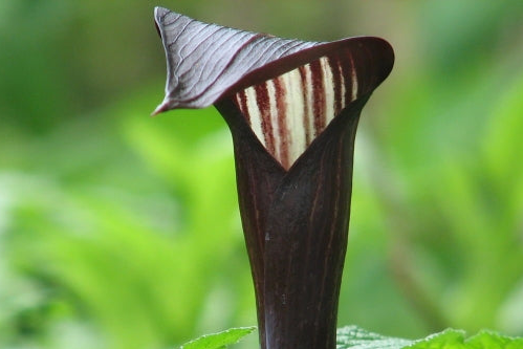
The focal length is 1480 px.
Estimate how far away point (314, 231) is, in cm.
36.1
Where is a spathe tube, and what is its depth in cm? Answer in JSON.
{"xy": [289, 243], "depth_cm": 36.2}
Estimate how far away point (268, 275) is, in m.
0.366
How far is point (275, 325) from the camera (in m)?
0.369
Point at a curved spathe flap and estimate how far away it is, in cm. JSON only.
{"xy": [243, 60], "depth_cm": 33.6}
